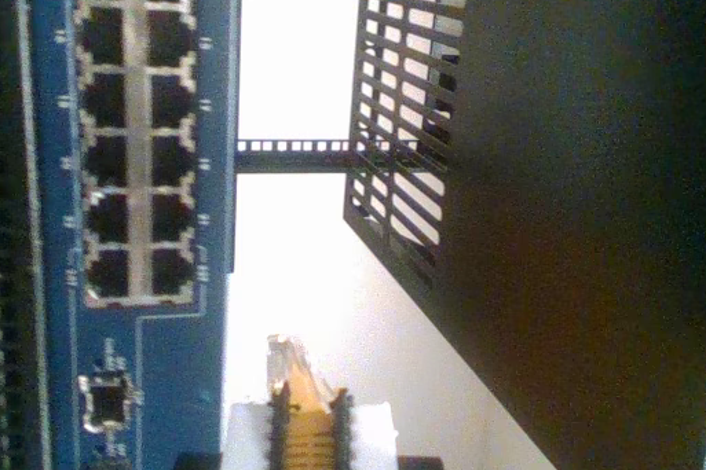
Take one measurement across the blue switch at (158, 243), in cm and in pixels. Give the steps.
Actual size ≈ 4.4 cm
Opposite edges: (44, 243), (231, 243)
Apparent size = 231 - 44 = 187 px
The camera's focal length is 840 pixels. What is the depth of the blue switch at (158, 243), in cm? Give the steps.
Depth = focal length * actual size / apparent size = 840 * 4.4 / 187 = 19.8 cm
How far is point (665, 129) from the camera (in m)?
0.278
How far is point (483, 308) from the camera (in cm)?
41.8
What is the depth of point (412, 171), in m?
0.525
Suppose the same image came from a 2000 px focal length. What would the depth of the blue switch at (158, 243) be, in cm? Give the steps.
Depth = focal length * actual size / apparent size = 2000 * 4.4 / 187 = 47.1 cm
